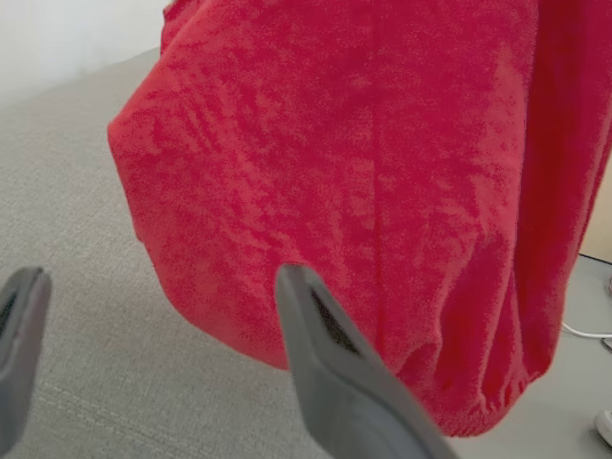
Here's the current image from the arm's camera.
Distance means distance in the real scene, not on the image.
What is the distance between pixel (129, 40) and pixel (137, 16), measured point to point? The 3D distance between pixel (129, 40) and pixel (137, 16) comes to 2.4 in.
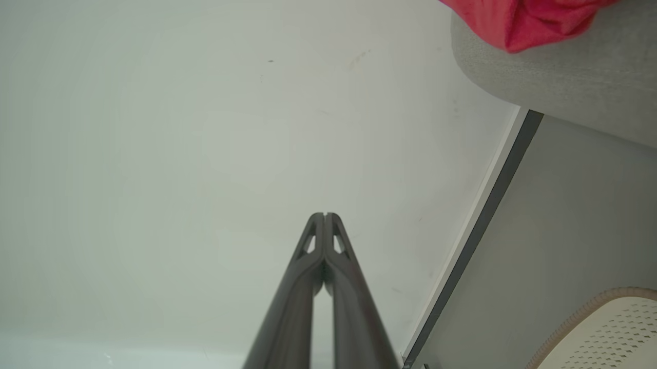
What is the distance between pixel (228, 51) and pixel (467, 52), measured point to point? The 3D distance between pixel (228, 51) and pixel (467, 52) comes to 15.8 in.
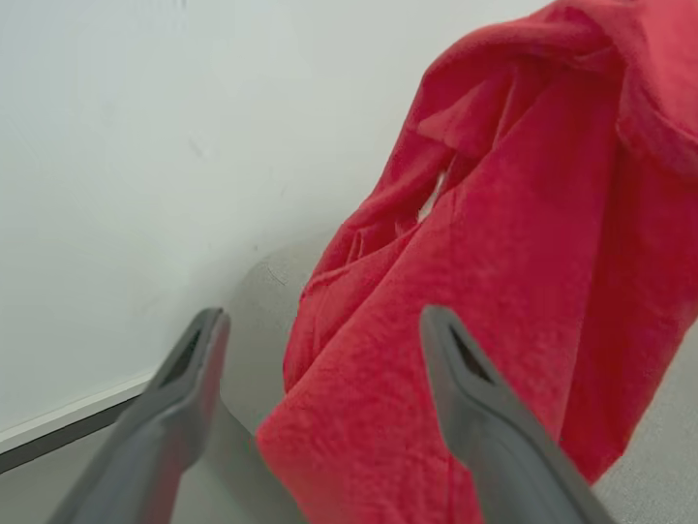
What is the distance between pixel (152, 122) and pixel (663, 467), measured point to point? The 3D distance between pixel (152, 122) and pixel (663, 467) comes to 25.0 in.
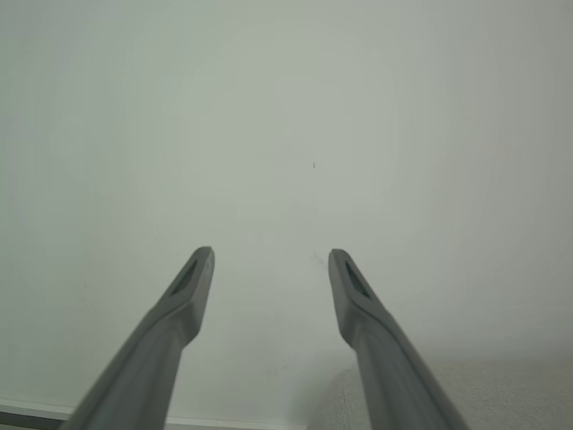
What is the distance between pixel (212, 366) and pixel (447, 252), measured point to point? The 3D distance between pixel (212, 366) and pixel (447, 252) comes to 18.9 in.
